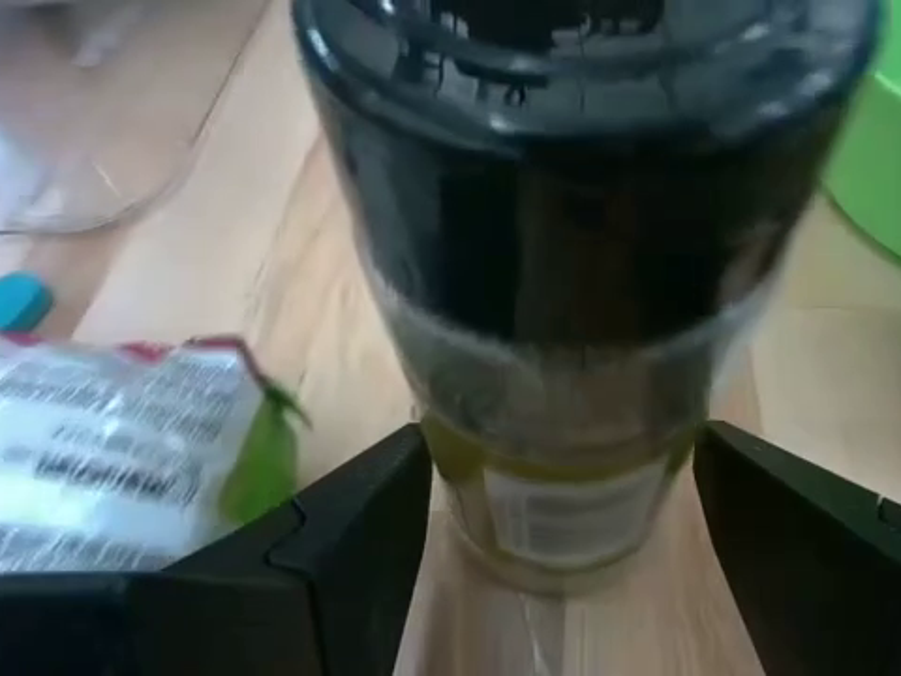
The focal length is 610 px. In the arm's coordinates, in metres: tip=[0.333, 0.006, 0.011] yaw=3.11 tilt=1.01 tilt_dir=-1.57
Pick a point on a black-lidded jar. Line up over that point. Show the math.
Black-lidded jar: at (579, 139)
Going straight down, the gripper lands at: (574, 451)
Gap right in the image ≈ -0.001 m
Gap up in the image ≈ -0.014 m (measured parallel to the ground, though from here the point appears above the landing spot)
Image right, in the arm's axes = (cos(yaw), sin(yaw)) = (cos(3.11), sin(3.11)) = (-1.000, 0.032)
Image up, in the arm's axes = (-sin(yaw), cos(yaw)) = (-0.032, -1.000)
Move = gap right × image right + gap up × image up = -0.001 × (-1.000, 0.032) + (-0.014) × (-0.032, -1.000) = (0.001, 0.014) m
New position = tip + move = (0.333, 0.006) + (0.001, 0.014) = (0.334, 0.020) m
Length of the move = √(0.001² + 0.014²) = 0.014 m
Already lined up (within 0.02 m)? 0.014 < 0.02, so yes
